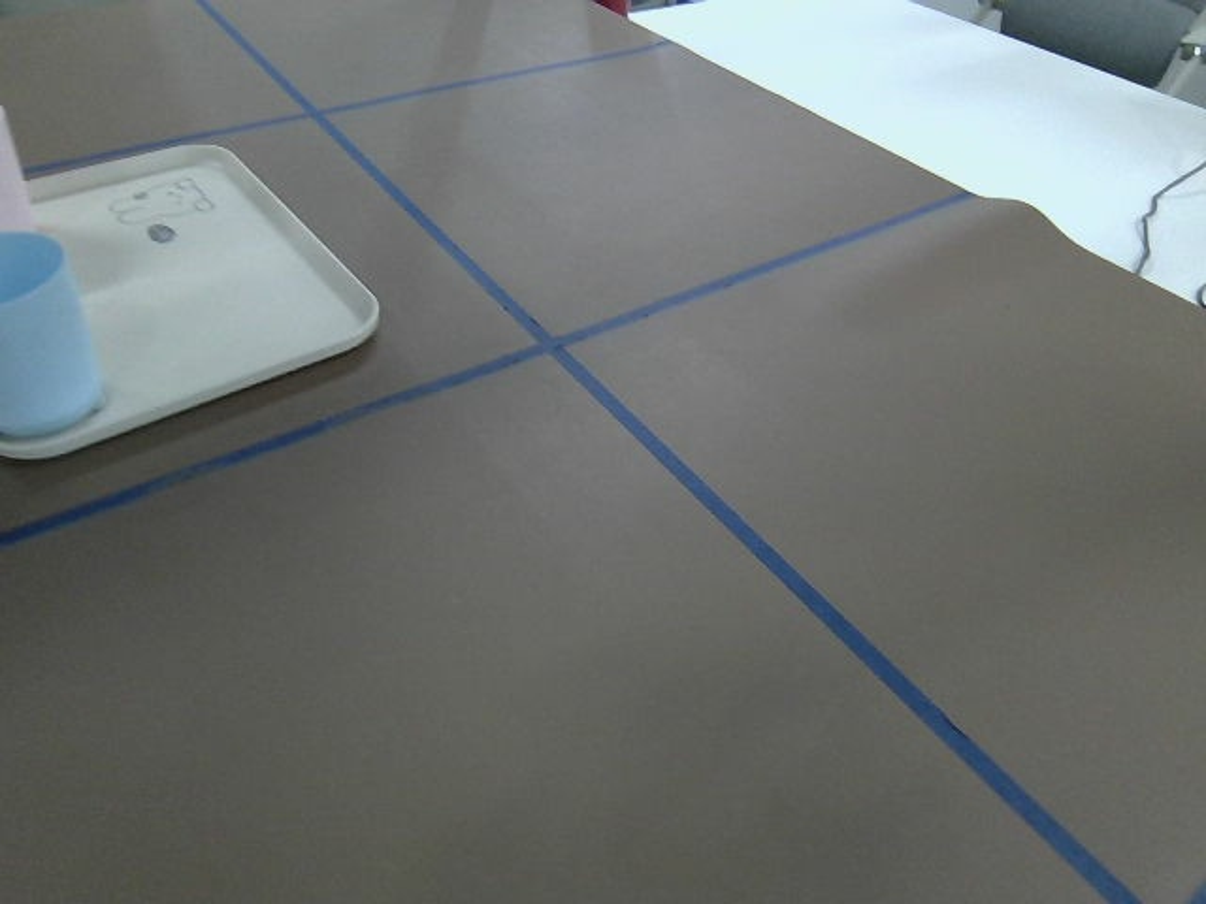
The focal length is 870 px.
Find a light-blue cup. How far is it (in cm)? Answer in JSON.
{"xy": [48, 358], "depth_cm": 41.6}
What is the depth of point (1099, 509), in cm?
44.9
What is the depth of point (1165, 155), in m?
1.05
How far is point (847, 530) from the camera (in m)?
0.43
